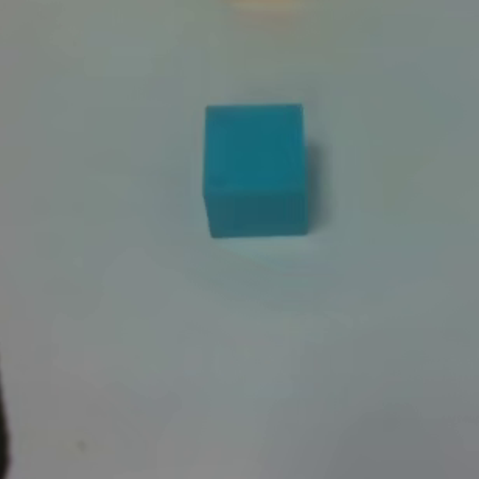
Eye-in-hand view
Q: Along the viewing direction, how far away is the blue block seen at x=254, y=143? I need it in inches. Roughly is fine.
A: about 15 inches
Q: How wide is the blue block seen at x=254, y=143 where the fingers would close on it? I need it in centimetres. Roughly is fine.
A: about 4 centimetres
